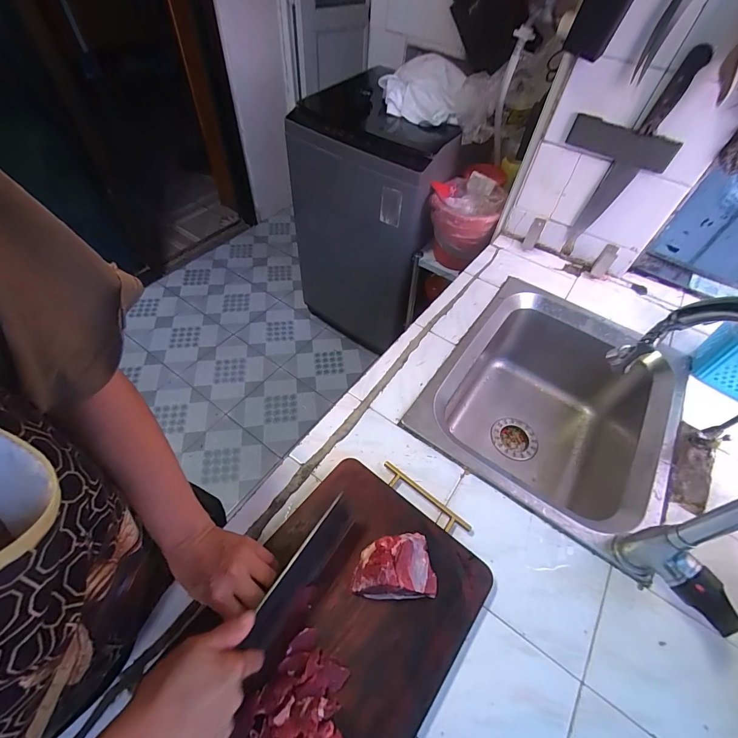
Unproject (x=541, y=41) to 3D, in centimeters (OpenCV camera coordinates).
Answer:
(36.6, -69.7, 75.7)

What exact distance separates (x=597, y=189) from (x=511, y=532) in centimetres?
73.9

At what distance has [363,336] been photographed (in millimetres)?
1527

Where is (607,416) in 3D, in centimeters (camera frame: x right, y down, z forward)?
(54.9, 11.0, 81.9)

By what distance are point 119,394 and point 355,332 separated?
1239 millimetres

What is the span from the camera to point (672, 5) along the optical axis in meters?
0.55

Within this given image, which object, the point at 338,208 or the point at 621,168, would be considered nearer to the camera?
the point at 621,168

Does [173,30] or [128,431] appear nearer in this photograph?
[128,431]

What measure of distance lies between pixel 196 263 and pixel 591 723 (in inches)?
80.18

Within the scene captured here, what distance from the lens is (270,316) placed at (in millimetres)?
1643

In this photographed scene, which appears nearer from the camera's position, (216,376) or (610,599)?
(610,599)

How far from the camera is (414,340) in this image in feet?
2.34

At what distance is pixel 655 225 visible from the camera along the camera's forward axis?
0.76m

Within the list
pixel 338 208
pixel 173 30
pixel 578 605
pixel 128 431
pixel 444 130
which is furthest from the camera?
pixel 173 30

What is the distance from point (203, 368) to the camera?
1.48 m

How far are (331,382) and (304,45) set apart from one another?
1611 millimetres

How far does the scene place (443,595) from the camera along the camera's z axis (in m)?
0.43

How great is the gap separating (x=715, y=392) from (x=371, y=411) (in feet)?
2.13

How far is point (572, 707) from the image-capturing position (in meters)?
0.40

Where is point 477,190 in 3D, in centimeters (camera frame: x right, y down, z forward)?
(31.0, -51.0, 101.8)

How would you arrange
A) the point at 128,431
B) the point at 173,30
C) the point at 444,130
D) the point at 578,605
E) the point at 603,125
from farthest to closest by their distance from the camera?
the point at 173,30 > the point at 444,130 > the point at 603,125 > the point at 578,605 > the point at 128,431

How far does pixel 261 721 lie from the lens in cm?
35.7

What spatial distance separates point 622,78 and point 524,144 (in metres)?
0.22
